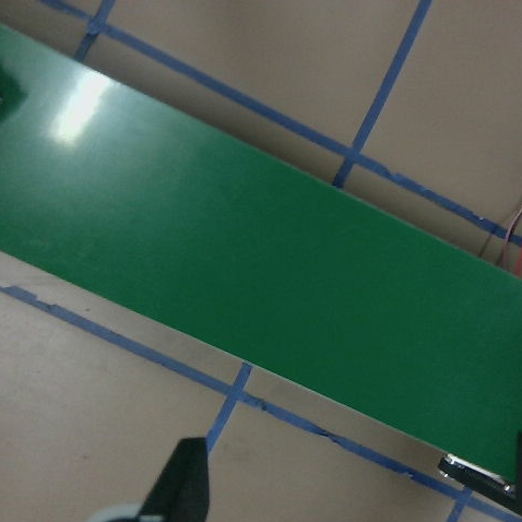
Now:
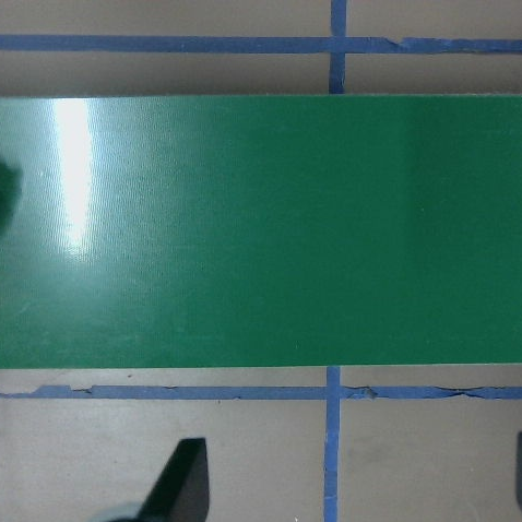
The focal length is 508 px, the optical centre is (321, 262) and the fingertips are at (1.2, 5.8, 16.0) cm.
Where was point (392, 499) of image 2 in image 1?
[239, 497]
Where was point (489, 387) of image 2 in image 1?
[350, 440]
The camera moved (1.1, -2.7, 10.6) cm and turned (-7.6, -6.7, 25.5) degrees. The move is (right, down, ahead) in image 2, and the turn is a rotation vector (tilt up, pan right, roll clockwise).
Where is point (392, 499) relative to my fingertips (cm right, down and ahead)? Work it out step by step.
Same point in image 1: (239, 497)
Lens distortion: small
Without the rotation = (239, 497) rotated by (7.6, 6.7, -25.5) degrees = (389, 420)
Disparity in y = 420 - 499 = -79 px
Pixels from centre = 420 - 262 = 158 px
Depth = (focal length * move down - pixels from centre * move ahead) / disparity = (508 * (-2.7) - 158 * 10.6) / (-79) = (-1371.6 - 1674.8) / (-79) = -3046.4 / (-79) = 38.6 cm
Right of the camera = (x - centre x) * depth / focal length = (392 - 321) * 38.6 / 508 = 5.4 cm
Down from the camera = (y - centre y) * depth / focal length = (499 - 262) * 38.6 / 508 = 18.0 cm
From the fingertips = (right, down, depth) - fingertips = (5.4, 18.0, 38.6) - (1.2, 5.8, 16.0) = (4.2, 12.2, 22.6) cm
Would the fingertips close on that exact spot? no
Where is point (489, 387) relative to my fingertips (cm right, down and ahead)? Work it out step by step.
Same point in image 1: (350, 440)
Lens distortion: small
Without the rotation = (350, 440) rotated by (7.6, 6.7, -25.5) degrees = (465, 330)
Disparity in y = 330 - 387 = -57 px
Pixels from centre = 330 - 262 = 68 px
Depth = (focal length * move down - pixels from centre * move ahead) / disparity = (508 * (-2.7) - 68 * 10.6) / (-57) = (-1371.6 - 720.8) / (-57) = -2092.4 / (-57) = 36.7 cm
Right of the camera = (x - centre x) * depth / focal length = (489 - 321) * 36.7 / 508 = 12.1 cm
Down from the camera = (y - centre y) * depth / focal length = (387 - 262) * 36.7 / 508 = 9.0 cm
From the fingertips = (right, down, depth) - fingertips = (12.1, 9.0, 36.7) - (1.2, 5.8, 16.0) = (10.9, 3.2, 20.7) cm
Would the fingertips close on that exact spot? no
